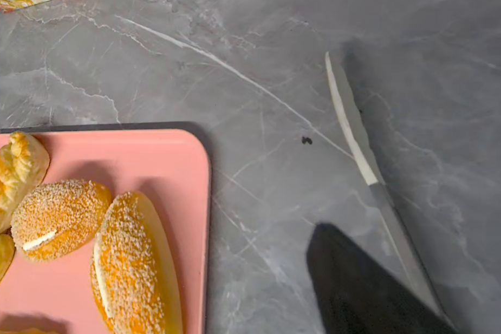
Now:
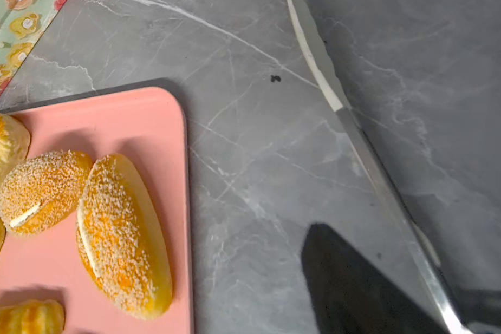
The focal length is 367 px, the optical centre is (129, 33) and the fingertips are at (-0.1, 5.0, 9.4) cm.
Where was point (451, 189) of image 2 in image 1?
[486, 285]
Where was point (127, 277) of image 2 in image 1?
[139, 322]
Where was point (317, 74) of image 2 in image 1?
[352, 144]
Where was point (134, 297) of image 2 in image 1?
out of view
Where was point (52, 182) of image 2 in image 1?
[70, 210]
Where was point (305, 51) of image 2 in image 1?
[341, 118]
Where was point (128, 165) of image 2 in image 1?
[149, 205]
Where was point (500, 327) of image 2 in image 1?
out of view
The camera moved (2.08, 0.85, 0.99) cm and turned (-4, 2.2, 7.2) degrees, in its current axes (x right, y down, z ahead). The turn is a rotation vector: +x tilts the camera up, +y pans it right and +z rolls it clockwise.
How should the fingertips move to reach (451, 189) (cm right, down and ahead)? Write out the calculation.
Same point in image 1: (486, 285)
Lens distortion: small
Corrected for the turn = (486, 285) rotated by (4, -2.2, -7.2) degrees = (471, 199)
Parallax in x = 471 - 451 = 20 px
Pixels from centre = 471 - 129 = 342 px
Depth = (focal length * move right - pixels from centre * move ahead) / parallax = (367 * 2.08 - 342 * 0.99) / 20 = (763.36 - 338.58) / 20 = 424.78 / 20 = 21.2 cm
Right of the camera ≈ 18.6 cm
Down from the camera ≈ 8.5 cm
Offset = (right, down, depth) - fingertips = (18.6, 8.5, 21.2) - (-0.1, 5.0, 9.4) = (18.7, 3.5, 11.8) cm
Between the fingers? no
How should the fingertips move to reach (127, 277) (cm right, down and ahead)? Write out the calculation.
Same point in image 1: (139, 322)
Lens distortion: small, but non-square pixels can throw off triangulation
Depth ≈ 24.9 cm
Right of the camera ≈ -0.2 cm
Down from the camera ≈ 15.6 cm
Offset = (right, down, depth) - fingertips = (-0.2, 15.6, 24.9) - (-0.1, 5.0, 9.4) = (-0.1, 10.6, 15.5) cm
Between the fingers? no
